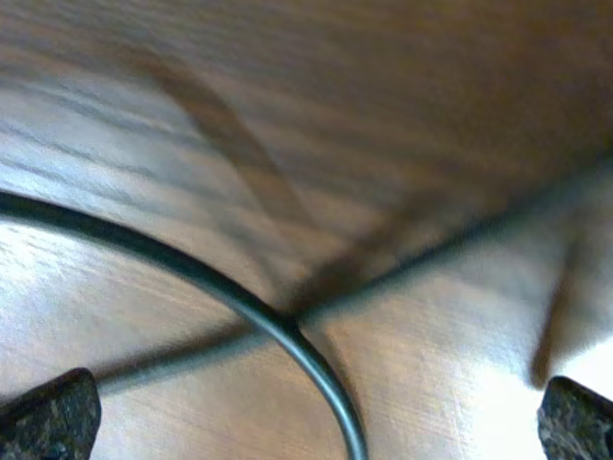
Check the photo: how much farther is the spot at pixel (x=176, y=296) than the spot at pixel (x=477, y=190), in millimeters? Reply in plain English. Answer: 36 mm behind.
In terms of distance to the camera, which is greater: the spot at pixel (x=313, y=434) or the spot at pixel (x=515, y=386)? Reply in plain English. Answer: The spot at pixel (x=313, y=434), I'd say.
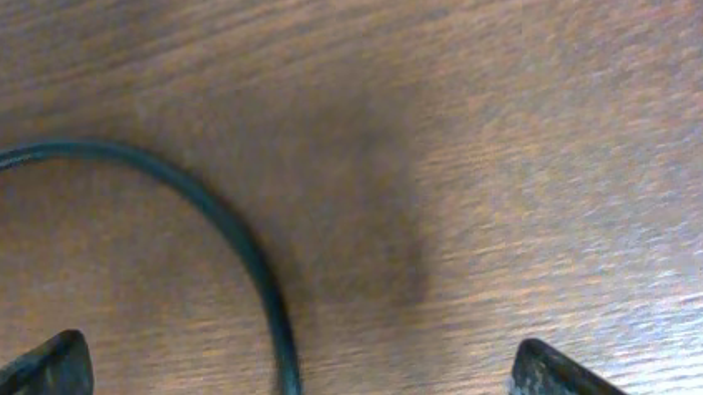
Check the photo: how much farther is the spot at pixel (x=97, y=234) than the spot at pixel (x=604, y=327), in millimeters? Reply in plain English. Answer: 21 mm behind.
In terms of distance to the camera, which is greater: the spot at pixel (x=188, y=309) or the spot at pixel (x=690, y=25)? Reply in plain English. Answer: The spot at pixel (x=188, y=309), I'd say.
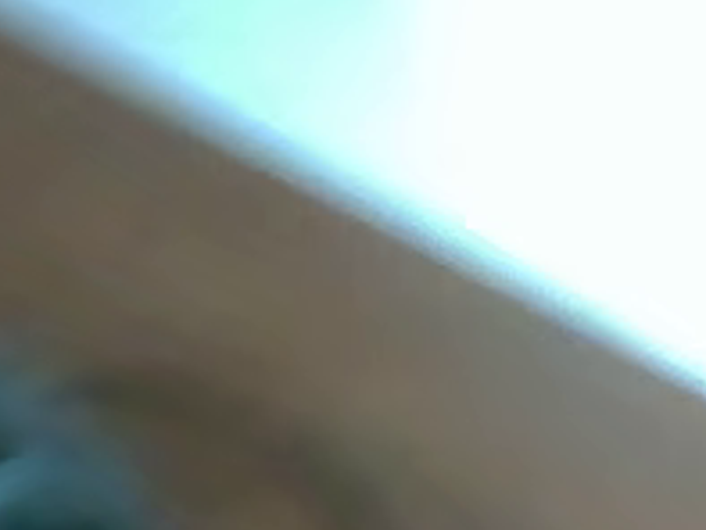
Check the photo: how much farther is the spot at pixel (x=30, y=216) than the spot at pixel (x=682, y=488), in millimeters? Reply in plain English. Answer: 171 mm behind.
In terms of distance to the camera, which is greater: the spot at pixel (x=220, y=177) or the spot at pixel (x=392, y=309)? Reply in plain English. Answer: The spot at pixel (x=220, y=177), I'd say.
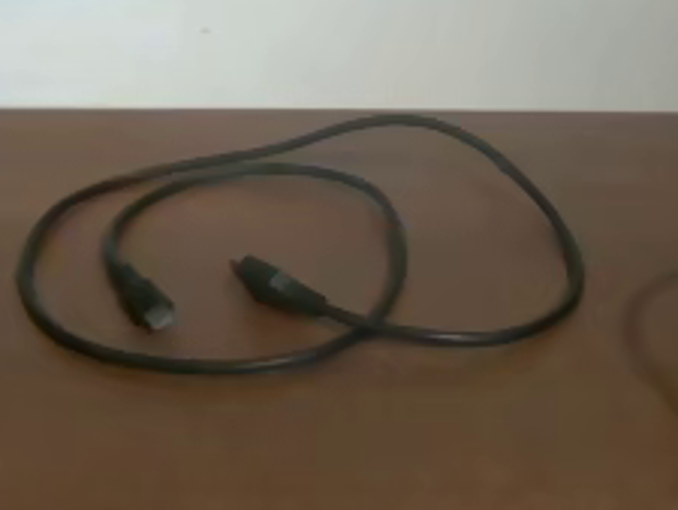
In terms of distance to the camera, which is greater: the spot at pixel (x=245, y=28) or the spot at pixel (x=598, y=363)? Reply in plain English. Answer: The spot at pixel (x=245, y=28), I'd say.
